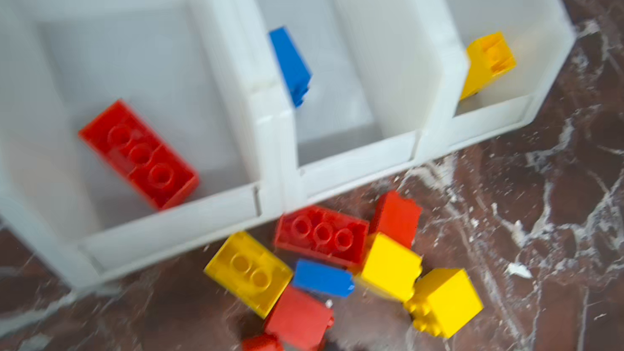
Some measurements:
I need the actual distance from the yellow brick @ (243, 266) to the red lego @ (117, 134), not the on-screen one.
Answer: Around 10.8 cm
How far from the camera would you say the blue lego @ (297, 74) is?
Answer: Around 19.7 cm
